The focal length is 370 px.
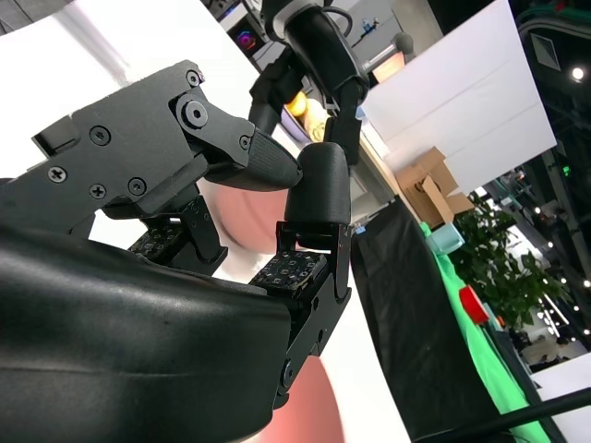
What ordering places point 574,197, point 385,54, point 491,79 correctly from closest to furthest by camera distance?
point 491,79 → point 385,54 → point 574,197

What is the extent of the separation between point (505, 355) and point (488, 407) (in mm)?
368

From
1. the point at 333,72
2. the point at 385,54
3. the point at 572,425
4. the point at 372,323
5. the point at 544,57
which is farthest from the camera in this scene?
the point at 544,57

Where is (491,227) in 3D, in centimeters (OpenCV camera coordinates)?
(195.8, 3.6, 366.1)

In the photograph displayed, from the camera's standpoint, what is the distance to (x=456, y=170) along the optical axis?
2347 mm

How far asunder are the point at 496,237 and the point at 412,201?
199.9 centimetres

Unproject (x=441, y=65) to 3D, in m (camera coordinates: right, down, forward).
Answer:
(0.807, -0.893, 2.029)

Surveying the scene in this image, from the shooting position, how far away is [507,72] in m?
2.051

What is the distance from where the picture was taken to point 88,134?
0.227 ft

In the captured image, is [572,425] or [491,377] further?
[572,425]

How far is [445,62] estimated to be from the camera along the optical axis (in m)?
2.021

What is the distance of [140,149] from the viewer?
7.7cm

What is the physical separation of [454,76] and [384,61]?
0.509 m

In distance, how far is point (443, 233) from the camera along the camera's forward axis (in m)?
1.071

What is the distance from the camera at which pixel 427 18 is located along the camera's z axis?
386.9 centimetres

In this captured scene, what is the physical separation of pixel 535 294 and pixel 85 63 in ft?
12.872

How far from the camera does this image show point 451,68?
203.8cm

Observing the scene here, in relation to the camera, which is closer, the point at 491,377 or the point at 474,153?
the point at 491,377

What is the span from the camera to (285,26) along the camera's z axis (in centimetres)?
31.3

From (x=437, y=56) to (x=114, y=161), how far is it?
229.0 cm

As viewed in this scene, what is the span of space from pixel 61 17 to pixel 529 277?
3924 millimetres

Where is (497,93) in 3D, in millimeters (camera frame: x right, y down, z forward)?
(1166, -763, 2111)

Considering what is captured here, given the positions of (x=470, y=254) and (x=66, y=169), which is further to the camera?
(x=470, y=254)
